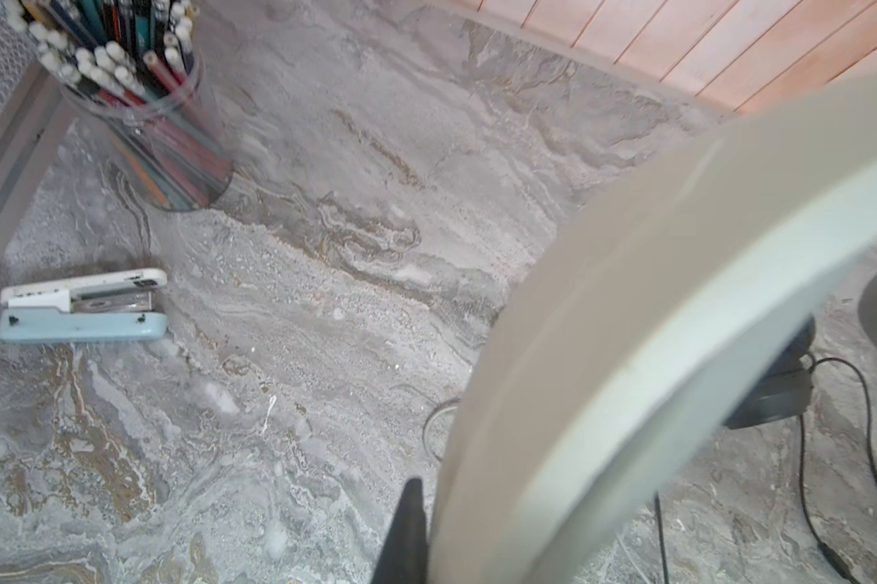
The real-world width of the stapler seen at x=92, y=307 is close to 4.6 cm.
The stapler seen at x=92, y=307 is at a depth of 34.5 cm.
